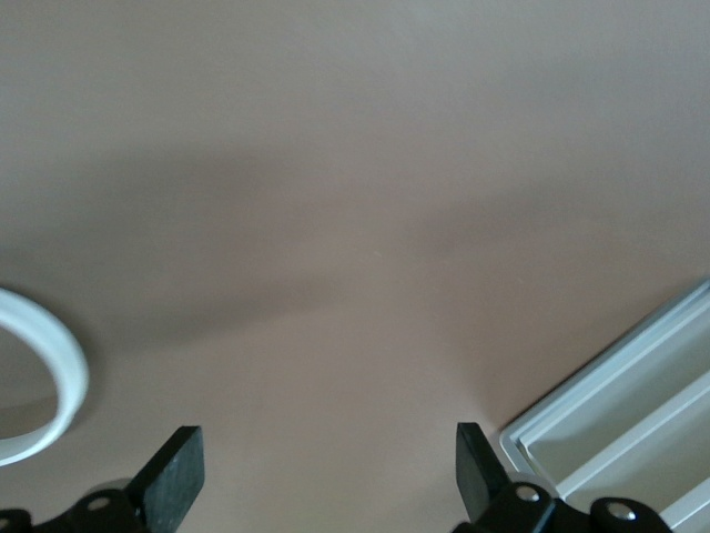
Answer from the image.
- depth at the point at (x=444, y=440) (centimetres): 47
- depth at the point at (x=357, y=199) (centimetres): 34
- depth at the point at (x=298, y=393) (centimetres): 41
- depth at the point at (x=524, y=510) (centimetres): 10
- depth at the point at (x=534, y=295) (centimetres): 41
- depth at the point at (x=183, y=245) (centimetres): 33
